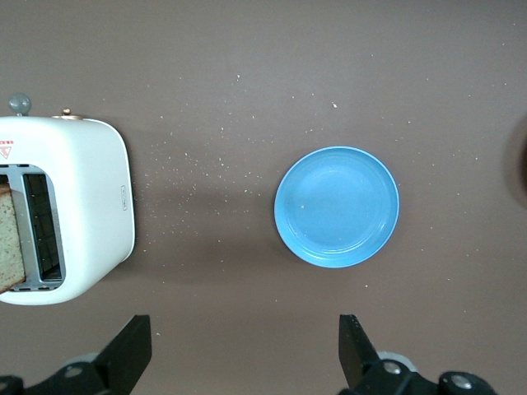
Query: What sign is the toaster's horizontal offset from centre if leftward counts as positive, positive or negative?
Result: positive
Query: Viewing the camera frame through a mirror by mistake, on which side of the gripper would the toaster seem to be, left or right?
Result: right
